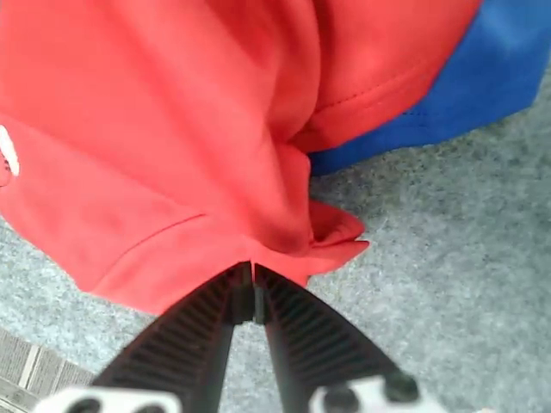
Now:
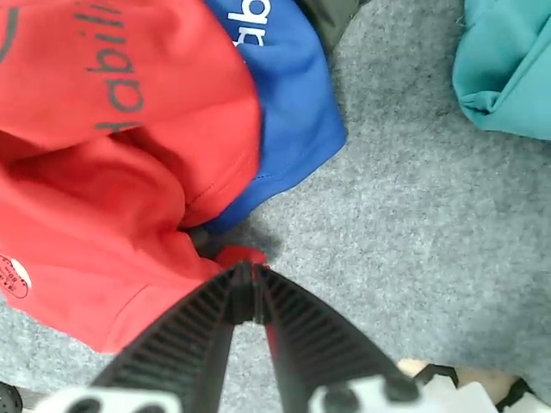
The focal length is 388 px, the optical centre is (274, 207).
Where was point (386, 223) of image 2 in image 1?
[537, 230]
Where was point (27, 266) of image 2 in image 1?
[22, 141]
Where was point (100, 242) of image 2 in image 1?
[215, 102]
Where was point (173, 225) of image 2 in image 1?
[285, 135]
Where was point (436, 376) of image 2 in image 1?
out of view
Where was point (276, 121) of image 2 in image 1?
[485, 26]
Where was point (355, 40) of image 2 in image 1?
out of view
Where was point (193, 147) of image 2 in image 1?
[368, 14]
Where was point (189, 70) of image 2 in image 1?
out of view
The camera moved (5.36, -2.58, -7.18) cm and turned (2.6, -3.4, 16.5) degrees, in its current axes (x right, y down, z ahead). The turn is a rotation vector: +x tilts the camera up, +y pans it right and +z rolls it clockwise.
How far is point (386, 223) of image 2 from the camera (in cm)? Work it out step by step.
In image 1: (537, 230)
Lens distortion: small
Without the rotation = (537, 230) rotated by (-2.6, 3.4, -16.5) degrees = (570, 166)
Disparity in x = 570 - 386 = 184 px
Pixels from centre = 570 - 274 = 296 px
Depth = (focal length * move right - pixels from centre * move ahead) / disparity = (388 * 5.36 - 296 * (-7.18)) / 184 = (2079.68 - (-2125.28)) / 184 = 4204.96 / 184 = 22.9 cm
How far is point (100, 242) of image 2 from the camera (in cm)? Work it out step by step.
In image 1: (215, 102)
Lens distortion: small
Without the rotation = (215, 102) rotated by (-2.6, 3.4, -16.5) degrees = (214, 139)
Disparity in x = 214 - 100 = 114 px
Pixels from centre = 214 - 274 = -60 px
Depth = (focal length * move right - pixels from centre * move ahead) / disparity = (388 * 5.36 - (-60) * (-7.18)) / 114 = (2079.68 - 430.8) / 114 = 1648.88 / 114 = 14.5 cm
